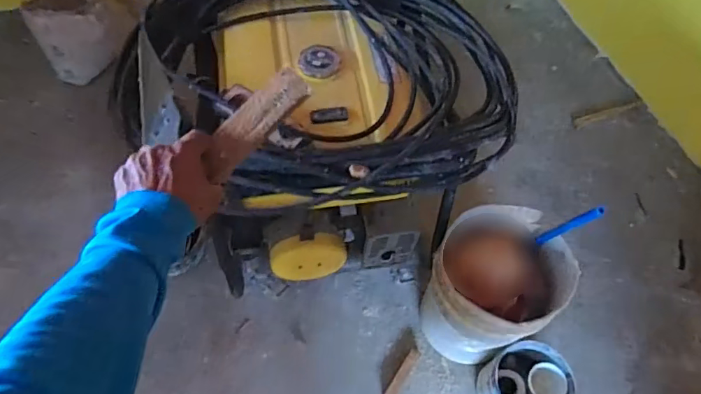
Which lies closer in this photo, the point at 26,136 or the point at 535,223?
the point at 535,223

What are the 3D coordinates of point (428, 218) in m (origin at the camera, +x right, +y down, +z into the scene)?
(0.207, 0.057, 1.254)

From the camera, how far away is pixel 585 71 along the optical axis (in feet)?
6.807

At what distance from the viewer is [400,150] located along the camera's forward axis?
85.3 centimetres

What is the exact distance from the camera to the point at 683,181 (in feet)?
5.763

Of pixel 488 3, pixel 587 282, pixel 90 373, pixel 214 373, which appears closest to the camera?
pixel 90 373

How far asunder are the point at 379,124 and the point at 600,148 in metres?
1.156

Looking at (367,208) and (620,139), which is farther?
(620,139)

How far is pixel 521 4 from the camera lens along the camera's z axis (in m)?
2.127

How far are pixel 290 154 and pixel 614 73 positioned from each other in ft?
5.791

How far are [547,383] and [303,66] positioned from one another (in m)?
0.979

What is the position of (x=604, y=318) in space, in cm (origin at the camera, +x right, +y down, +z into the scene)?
(77.9, 37.2, 145.0)

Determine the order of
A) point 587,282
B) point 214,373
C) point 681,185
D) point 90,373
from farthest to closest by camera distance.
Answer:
1. point 681,185
2. point 587,282
3. point 214,373
4. point 90,373

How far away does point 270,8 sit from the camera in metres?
1.149

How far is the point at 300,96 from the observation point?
1.790 ft

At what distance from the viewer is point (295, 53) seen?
1074 mm

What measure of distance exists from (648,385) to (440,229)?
33.75 inches

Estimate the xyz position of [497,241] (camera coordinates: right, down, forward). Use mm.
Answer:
(358, 106, 1151)

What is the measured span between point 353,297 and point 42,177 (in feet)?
3.949

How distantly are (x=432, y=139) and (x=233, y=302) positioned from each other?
844 mm

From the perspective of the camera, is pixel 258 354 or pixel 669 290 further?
pixel 669 290

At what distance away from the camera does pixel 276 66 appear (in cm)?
105.2

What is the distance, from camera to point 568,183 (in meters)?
1.762
